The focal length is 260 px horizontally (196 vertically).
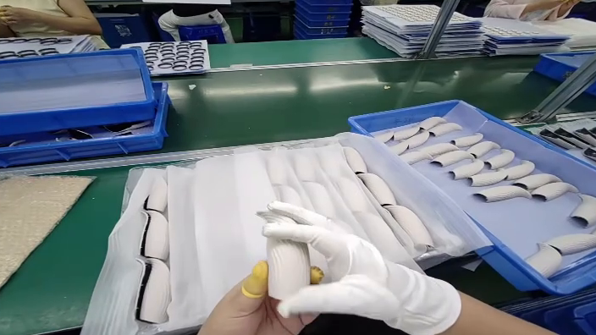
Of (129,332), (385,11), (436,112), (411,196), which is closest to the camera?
(129,332)

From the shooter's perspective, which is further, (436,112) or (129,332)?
(436,112)

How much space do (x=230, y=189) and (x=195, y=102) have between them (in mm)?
3183

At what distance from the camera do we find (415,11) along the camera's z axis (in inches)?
51.55

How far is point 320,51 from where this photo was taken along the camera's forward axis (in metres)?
1.65

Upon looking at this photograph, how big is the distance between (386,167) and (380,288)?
35.2 centimetres

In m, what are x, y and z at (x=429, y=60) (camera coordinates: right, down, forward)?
(0.598, -0.639, 1.229)

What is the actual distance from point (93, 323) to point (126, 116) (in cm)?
57.7

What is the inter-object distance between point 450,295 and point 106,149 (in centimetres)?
73.4

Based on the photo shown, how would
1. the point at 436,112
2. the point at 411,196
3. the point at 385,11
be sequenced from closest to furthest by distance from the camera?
the point at 411,196 → the point at 436,112 → the point at 385,11

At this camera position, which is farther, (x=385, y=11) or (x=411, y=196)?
(x=385, y=11)

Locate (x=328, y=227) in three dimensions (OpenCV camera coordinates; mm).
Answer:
(28, 72, 235)

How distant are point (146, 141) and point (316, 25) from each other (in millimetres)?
2296

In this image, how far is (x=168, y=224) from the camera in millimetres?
408

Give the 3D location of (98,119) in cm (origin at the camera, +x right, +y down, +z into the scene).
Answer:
(-49.2, -15.4, 65.6)

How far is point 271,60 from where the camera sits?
2061mm

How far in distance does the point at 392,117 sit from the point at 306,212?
2.051ft

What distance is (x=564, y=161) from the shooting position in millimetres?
596

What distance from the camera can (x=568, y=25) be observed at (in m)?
1.45

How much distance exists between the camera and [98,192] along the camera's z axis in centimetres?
54.5

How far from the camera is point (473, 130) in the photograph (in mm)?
725

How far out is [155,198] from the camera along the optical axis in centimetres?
45.7
